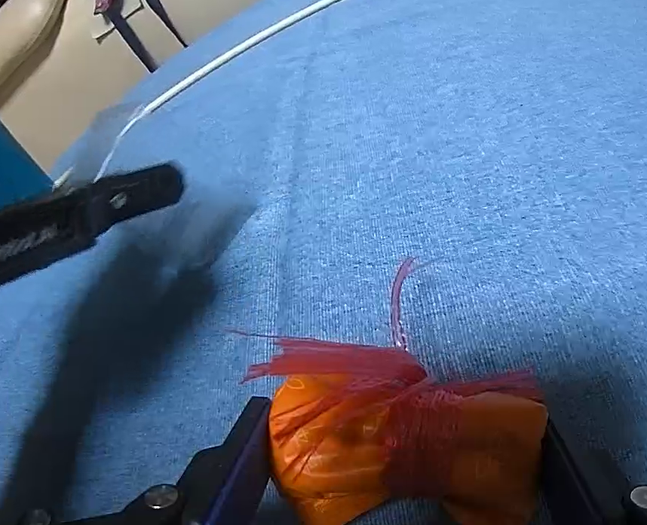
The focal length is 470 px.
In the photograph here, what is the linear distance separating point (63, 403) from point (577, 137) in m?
0.290

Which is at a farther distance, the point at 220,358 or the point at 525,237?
the point at 220,358

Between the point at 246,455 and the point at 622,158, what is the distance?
17.6 cm

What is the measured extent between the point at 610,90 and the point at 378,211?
0.436 ft

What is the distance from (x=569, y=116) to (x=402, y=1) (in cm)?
23.9

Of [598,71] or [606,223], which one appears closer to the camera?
[606,223]

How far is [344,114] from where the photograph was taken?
0.263 metres

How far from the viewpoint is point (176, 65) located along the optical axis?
50.9 centimetres

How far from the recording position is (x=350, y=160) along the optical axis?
23.2cm

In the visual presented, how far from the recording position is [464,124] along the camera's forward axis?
0.212m

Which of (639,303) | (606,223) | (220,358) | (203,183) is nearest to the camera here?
(639,303)

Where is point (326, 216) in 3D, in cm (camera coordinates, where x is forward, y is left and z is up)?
(21.2, -0.1, 2.1)

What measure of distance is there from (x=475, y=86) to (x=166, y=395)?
217mm

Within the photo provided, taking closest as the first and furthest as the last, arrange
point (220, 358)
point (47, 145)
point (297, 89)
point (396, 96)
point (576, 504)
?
point (576, 504) < point (220, 358) < point (396, 96) < point (297, 89) < point (47, 145)

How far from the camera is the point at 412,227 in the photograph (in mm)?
184

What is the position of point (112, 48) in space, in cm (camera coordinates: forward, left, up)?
(62.4, 34.3, 33.4)

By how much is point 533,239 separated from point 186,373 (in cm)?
15.1

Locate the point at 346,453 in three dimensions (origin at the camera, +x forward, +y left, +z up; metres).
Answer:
(0.100, -0.004, -0.044)

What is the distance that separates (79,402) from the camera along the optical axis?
213mm

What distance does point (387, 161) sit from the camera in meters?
0.218

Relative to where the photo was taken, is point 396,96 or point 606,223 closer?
point 606,223

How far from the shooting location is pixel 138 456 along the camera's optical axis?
0.574 feet

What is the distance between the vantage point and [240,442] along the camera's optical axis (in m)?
0.092
